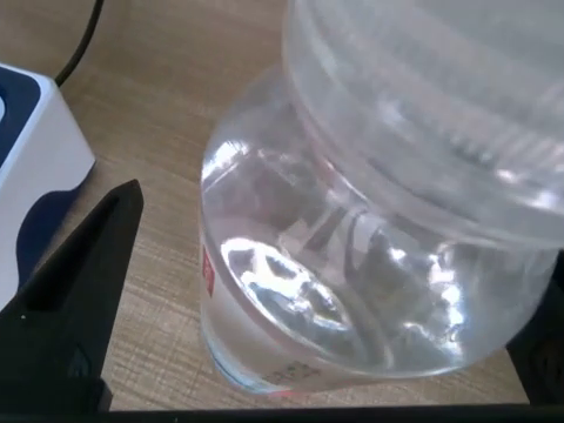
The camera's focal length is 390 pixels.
1. Range to the surface at [1, 98] (centimeters)? Just the number.
17.0
2. Depth reading at the surface at [474, 375] (centimeters)? Just the number.
20.9
3. How far from the surface at [67, 207] is the surface at [29, 79] (centimeters)? Just the number.
6.9
4. How far back is the surface at [477, 393] relative to the surface at [29, 79], as seen by the camera (centimeters)? Just the number.
3.1
